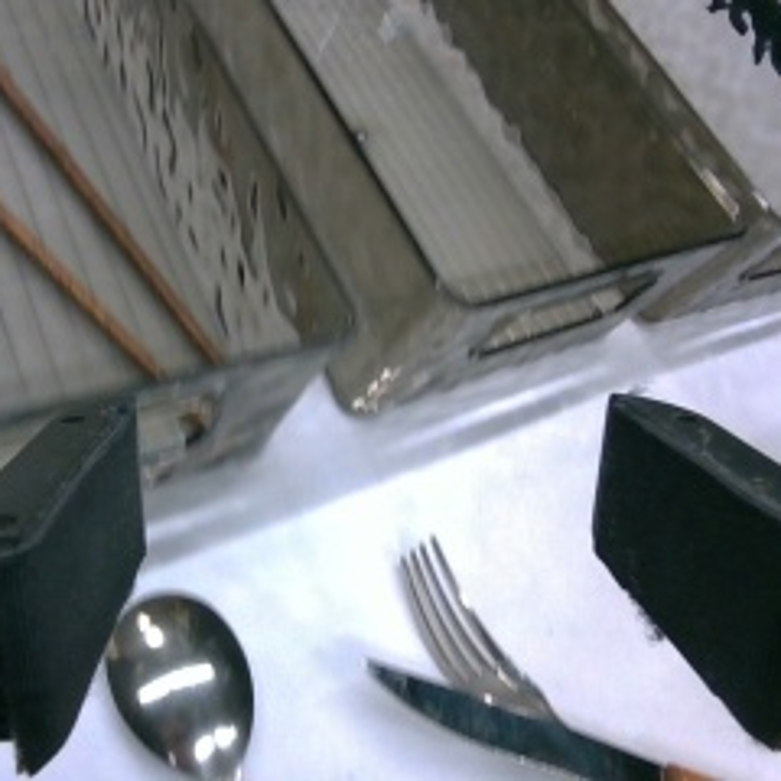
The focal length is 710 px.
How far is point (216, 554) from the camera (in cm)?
21.5
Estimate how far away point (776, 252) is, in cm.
30.7
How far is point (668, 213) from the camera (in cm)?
29.2
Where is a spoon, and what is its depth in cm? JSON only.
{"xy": [180, 675], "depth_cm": 19.2}
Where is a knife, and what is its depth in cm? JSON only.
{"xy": [541, 740], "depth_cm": 20.6}
